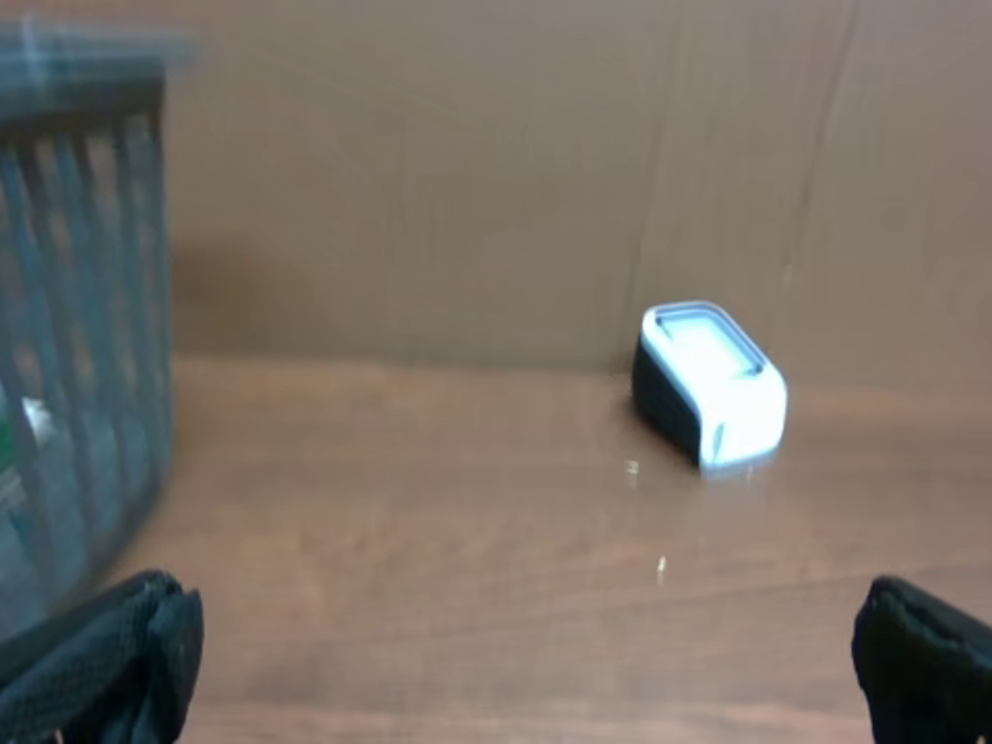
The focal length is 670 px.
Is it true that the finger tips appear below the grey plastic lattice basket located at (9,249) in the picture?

yes

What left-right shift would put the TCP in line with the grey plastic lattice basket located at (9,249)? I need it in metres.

left: 0.182 metres

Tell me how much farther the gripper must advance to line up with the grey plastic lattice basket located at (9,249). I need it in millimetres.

166 millimetres

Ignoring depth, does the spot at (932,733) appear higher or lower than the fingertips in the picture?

lower

